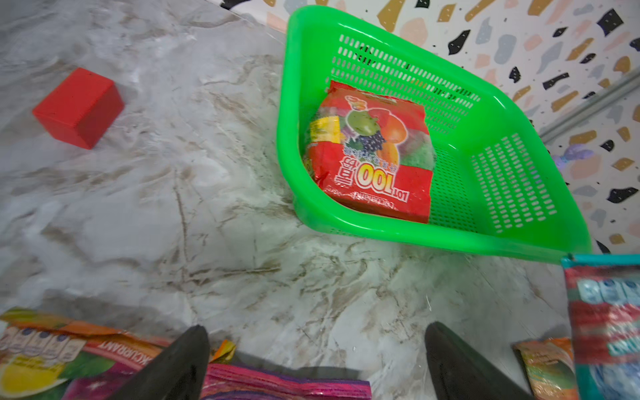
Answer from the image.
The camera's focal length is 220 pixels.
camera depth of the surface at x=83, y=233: 17.4 cm
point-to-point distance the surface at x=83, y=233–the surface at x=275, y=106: 22.7 cm
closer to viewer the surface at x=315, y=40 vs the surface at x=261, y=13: the surface at x=315, y=40
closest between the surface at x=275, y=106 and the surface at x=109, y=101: the surface at x=109, y=101
